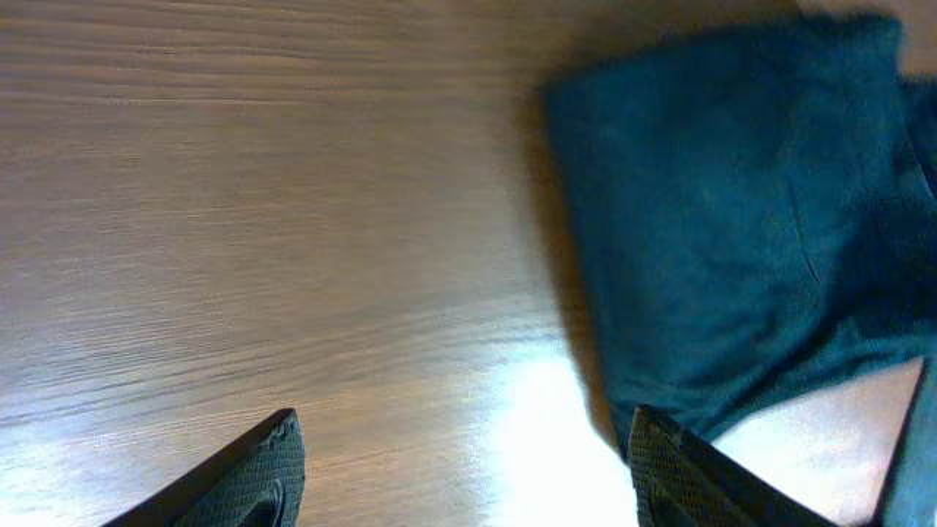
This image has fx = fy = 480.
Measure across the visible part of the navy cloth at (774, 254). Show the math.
Actual size ≈ 24.5 cm
Edge pixels: (725, 30), (804, 390)
Apparent size = √((804 - 725)² + (390 - 30)²) = 369 px
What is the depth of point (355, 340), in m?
0.299
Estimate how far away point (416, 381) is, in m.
0.320
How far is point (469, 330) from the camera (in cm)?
32.1
